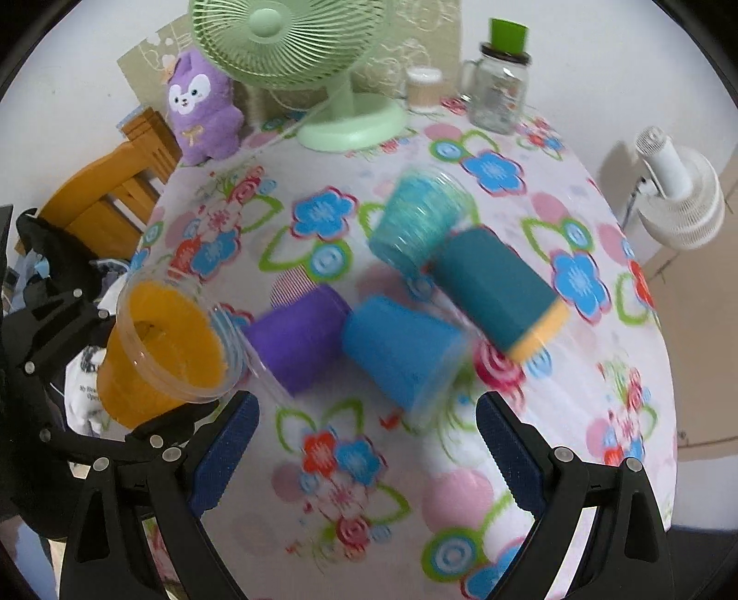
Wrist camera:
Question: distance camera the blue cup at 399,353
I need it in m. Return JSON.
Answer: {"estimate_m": 0.170}

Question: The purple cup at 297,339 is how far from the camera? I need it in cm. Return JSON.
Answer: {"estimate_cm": 18.3}

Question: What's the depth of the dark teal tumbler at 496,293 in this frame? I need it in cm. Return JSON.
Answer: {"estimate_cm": 18.8}

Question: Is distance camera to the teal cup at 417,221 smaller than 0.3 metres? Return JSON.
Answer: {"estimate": true}

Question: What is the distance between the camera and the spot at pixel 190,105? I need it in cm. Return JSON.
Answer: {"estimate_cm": 28.7}

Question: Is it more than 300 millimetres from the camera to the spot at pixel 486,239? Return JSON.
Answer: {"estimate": false}

